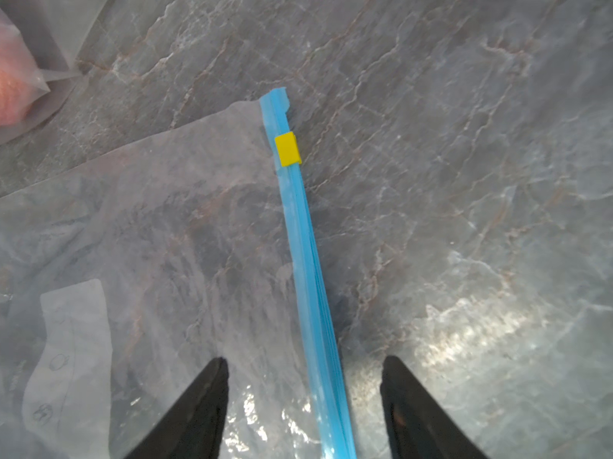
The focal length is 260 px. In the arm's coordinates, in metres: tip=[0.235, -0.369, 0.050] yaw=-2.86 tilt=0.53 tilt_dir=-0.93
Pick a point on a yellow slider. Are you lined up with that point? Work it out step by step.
Yellow slider: at (288, 149)
Where the gripper would land: (311, 337)
Offset right in the picture: about -0.010 m
Offset up in the picture: about 0.086 m
Picture right, in the arm's axes = (cos(yaw), sin(yaw)) = (cos(-2.86), sin(-2.86)) = (-0.961, -0.278)
Picture up, in the arm's axes = (-sin(yaw), cos(yaw)) = (0.278, -0.961)
Move = offset right * picture right + offset up * picture up = -0.010 * (-0.961, -0.278) + 0.086 * (0.278, -0.961) = (0.034, -0.080) m
Target = tip + move = (0.235, -0.369) + (0.034, -0.080) = (0.269, -0.449) m
Length of the move = sqrt(0.034^2 + (-0.080)^2) = 0.087 m
Lined up (within 0.02 m)? 0.087 >= 0.02, so no
